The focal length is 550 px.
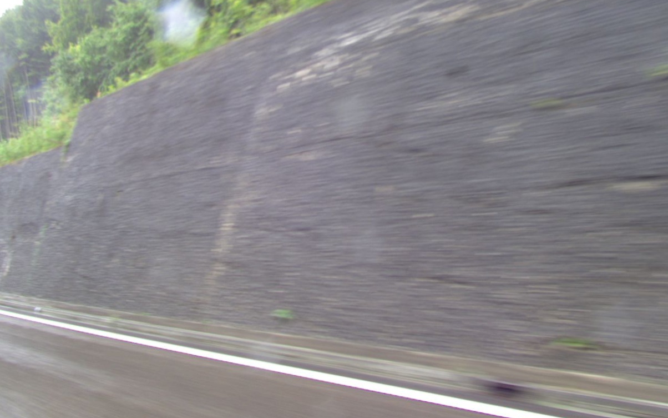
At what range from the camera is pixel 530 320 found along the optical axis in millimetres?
6634

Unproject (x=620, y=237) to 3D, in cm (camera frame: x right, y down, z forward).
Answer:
(318, 31, 630)

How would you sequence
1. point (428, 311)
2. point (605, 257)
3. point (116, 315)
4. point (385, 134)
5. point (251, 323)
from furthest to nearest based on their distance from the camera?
1. point (116, 315)
2. point (251, 323)
3. point (385, 134)
4. point (428, 311)
5. point (605, 257)

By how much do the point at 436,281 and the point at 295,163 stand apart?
3720 mm

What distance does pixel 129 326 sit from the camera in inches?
428

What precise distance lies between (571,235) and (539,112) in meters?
1.77

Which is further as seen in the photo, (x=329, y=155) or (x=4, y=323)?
(x=4, y=323)

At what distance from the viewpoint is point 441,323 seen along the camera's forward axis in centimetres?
737

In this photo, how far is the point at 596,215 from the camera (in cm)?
655

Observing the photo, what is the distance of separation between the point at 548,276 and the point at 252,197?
5898 mm

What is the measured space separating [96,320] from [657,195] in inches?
419

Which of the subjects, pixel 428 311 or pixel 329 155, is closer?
pixel 428 311

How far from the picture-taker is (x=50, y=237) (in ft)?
54.8

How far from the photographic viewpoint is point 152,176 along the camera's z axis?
13559mm

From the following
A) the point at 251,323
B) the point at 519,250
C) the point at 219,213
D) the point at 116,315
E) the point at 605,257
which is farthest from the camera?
the point at 116,315

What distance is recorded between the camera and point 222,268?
10.6 meters

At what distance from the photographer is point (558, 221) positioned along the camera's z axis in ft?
22.3

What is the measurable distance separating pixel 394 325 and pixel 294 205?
9.82ft

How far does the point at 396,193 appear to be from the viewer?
8509mm

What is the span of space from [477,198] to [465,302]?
1.38 m

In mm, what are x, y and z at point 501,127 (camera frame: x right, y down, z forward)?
(2267, -1076, 7728)

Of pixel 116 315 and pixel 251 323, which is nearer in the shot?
pixel 251 323

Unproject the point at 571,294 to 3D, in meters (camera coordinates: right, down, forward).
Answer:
(2.73, 0.95, 6.43)
